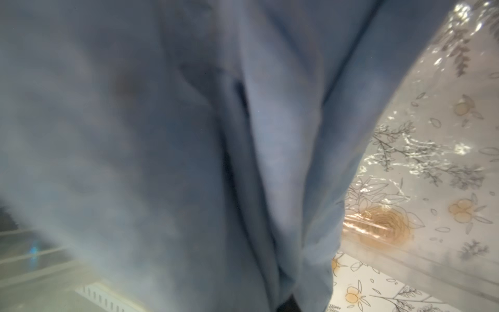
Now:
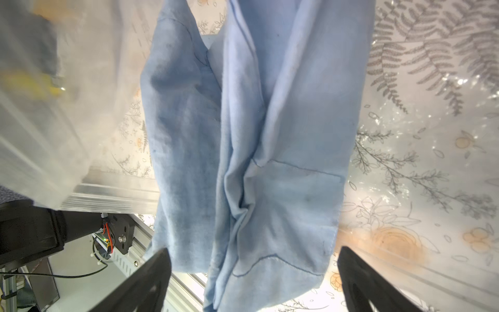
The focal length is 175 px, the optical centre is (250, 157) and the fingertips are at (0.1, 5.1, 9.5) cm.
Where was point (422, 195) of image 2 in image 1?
[413, 169]
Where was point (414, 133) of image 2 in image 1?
[413, 99]
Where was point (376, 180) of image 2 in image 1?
[366, 156]
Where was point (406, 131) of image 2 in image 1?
[405, 98]
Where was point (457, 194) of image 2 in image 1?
[449, 167]
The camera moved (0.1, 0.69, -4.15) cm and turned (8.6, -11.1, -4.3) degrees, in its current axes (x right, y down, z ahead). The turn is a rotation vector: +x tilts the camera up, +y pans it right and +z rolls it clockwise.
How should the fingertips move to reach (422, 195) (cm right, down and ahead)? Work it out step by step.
In image 1: (413, 169)
Lens distortion: small
With the camera's turn undone = (413, 169) rotated by (-8.6, 11.1, 4.3) degrees = (496, 220)
Disparity in x = 496 - 422 = 74 px
Pixels from centre = 496 - 250 = 246 px
Depth = (focal length * move right - pixels from centre * move ahead) / disparity = (175 * 0.1 - 246 * (-4.15)) / 74 = (17.5 - (-1020.9)) / 74 = 1038.4 / 74 = 14.0 cm
Right of the camera: about 13.8 cm
Down from the camera: about 2.9 cm
Offset = (right, down, depth) - fingertips = (13.8, 2.9, 14.0) - (0.1, 5.1, 9.5) = (13.7, -2.2, 4.5) cm
Is that point where the fingertips would close? no
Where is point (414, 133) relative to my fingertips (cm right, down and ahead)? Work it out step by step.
In image 1: (413, 99)
Lens distortion: small
With the camera's turn undone = (413, 99) rotated by (-8.6, 11.1, 4.3) degrees = (487, 133)
Disparity in x = 487 - 414 = 73 px
Pixels from centre = 487 - 250 = 237 px
Depth = (focal length * move right - pixels from centre * move ahead) / disparity = (175 * 0.1 - 237 * (-4.15)) / 73 = (17.5 - (-983.55)) / 73 = 1001.05 / 73 = 13.7 cm
Right of the camera: about 12.9 cm
Down from the camera: about -1.7 cm
Offset = (right, down, depth) - fingertips = (12.9, -1.7, 13.7) - (0.1, 5.1, 9.5) = (12.8, -6.8, 4.2) cm
Is that point where the fingertips would close? no
